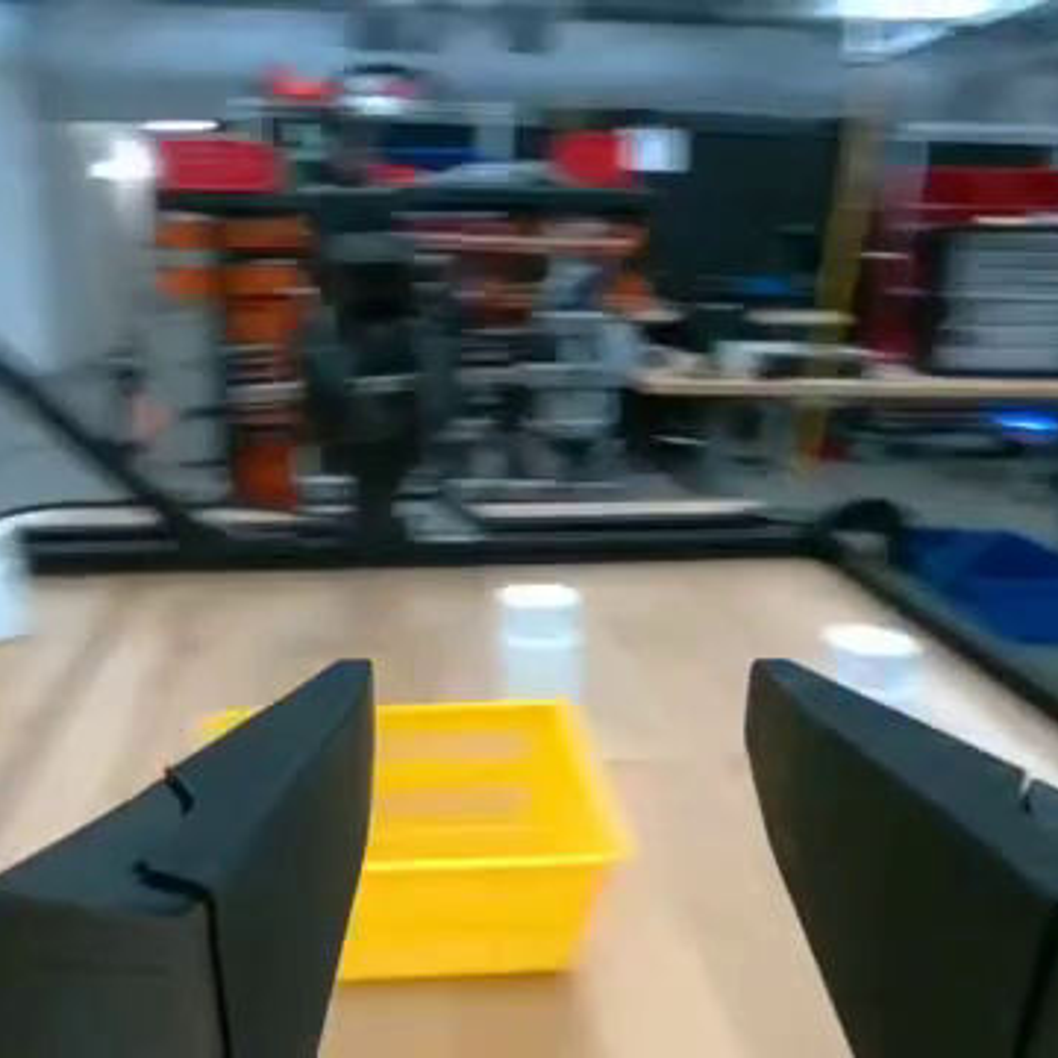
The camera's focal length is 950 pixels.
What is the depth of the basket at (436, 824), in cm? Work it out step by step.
Physical size ≈ 11.1 cm
Opposite edges: (481, 700), (481, 977)
Size in pixels = 977 - 700 = 277 px
Depth = focal length · physical size / size in pixels = 950 · 11.1 / 277 = 38.1 cm
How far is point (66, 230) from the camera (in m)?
4.656
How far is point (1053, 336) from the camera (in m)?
2.504
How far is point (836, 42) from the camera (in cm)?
489.7
